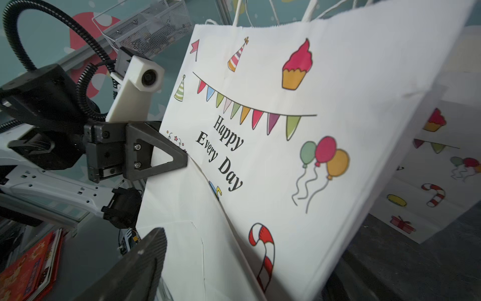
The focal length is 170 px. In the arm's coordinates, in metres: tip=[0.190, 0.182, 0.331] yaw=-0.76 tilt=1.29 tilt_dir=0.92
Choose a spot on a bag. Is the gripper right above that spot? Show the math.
Bag: at (299, 107)
Going straight down, the gripper lands at: (246, 251)
Gap right in the image ≈ 0.050 m
Gap up in the image ≈ 0.046 m
Image right, in the arm's axes = (cos(yaw), sin(yaw)) = (cos(-0.76), sin(-0.76)) = (0.725, -0.689)
Image up, in the arm's axes = (-sin(yaw), cos(yaw)) = (0.689, 0.725)
Move = gap right · image right + gap up · image up = 0.050 · (0.725, -0.689) + 0.046 · (0.689, 0.725) = (0.068, -0.001) m
New position = tip + move = (0.190, 0.182) + (0.068, -0.001) = (0.258, 0.181) m
Distance to move = √(0.068² + (-0.001)²) = 0.068 m
Lined up (within 0.02 m)? 0.068 ≥ 0.02, so no
